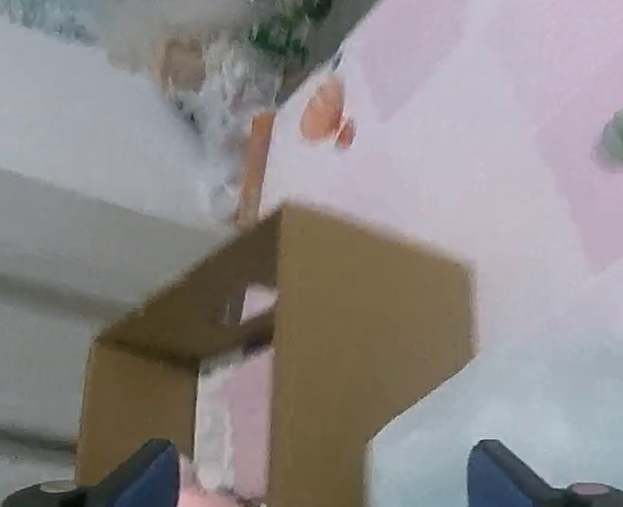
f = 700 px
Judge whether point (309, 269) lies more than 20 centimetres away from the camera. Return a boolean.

True

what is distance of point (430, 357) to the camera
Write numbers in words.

Thirty-two centimetres

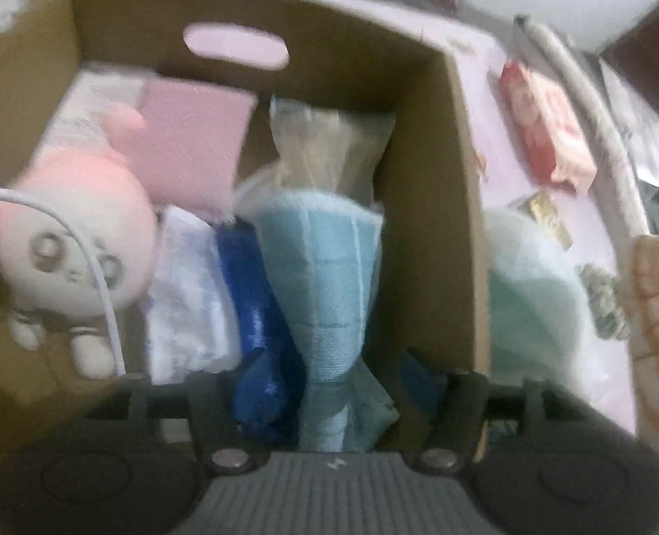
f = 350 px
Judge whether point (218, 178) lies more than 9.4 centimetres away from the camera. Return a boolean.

True

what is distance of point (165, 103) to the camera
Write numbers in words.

Twenty-one centimetres

